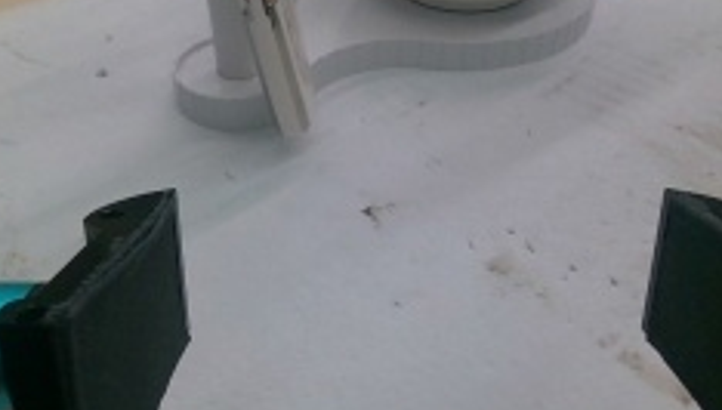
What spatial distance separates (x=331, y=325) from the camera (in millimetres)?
211

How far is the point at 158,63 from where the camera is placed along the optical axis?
325 millimetres

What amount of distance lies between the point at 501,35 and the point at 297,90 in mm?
120

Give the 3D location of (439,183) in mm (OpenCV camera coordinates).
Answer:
(31, -8, 262)

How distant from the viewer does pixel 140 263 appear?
0.088 metres

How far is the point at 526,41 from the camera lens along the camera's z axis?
12.78 inches

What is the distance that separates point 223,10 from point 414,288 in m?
0.141

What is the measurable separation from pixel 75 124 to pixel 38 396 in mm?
240

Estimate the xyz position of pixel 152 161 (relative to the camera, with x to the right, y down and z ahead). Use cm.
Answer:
(-8.4, -1.7, 26.9)

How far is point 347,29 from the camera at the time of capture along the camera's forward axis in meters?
0.325

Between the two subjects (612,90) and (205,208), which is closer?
(205,208)

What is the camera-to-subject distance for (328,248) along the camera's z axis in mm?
236

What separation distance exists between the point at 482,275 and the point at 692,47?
0.206 metres

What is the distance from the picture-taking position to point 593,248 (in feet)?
0.782

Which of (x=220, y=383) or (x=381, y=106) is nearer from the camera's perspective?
(x=220, y=383)

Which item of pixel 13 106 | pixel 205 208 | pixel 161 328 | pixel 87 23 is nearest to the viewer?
pixel 161 328

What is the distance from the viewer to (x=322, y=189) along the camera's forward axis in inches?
10.19

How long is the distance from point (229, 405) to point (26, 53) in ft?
0.753

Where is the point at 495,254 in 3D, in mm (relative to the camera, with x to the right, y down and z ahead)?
(47, 17, 235)

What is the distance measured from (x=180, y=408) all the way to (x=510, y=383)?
96 mm

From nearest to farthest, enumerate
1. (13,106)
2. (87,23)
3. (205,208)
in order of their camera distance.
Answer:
(205,208) → (13,106) → (87,23)

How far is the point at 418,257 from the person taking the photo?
233 millimetres

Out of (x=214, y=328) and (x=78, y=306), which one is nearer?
(x=78, y=306)
